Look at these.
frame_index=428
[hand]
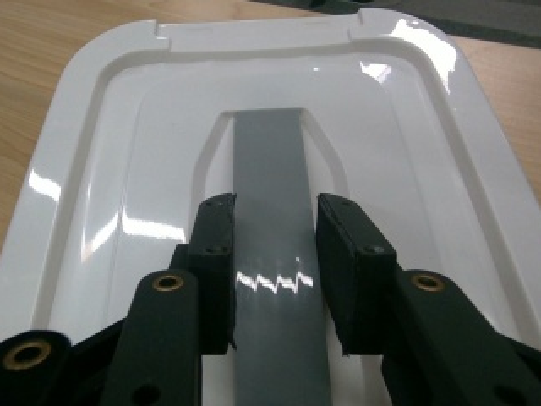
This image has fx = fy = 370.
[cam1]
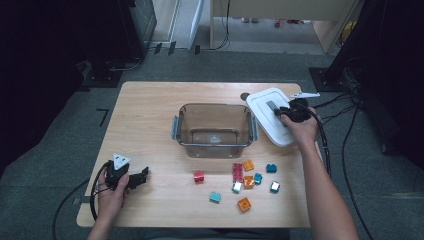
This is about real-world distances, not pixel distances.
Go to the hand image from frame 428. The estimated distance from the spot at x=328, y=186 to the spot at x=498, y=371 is 101 mm.
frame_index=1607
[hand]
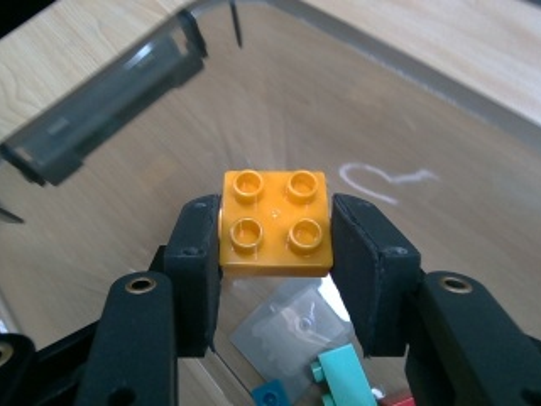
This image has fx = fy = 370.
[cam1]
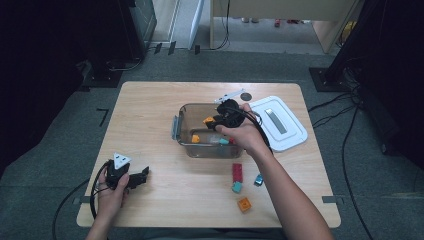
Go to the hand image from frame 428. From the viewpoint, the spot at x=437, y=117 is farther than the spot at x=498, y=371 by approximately 120 mm.
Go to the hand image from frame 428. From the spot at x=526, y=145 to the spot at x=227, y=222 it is 189 mm.
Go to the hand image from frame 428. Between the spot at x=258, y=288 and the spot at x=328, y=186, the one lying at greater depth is the spot at x=328, y=186.
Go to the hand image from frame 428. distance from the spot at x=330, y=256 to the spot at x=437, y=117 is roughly 116 mm
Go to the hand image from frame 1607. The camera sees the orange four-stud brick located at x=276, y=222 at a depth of 105 mm.
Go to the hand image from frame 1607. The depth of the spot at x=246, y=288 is 231 mm.
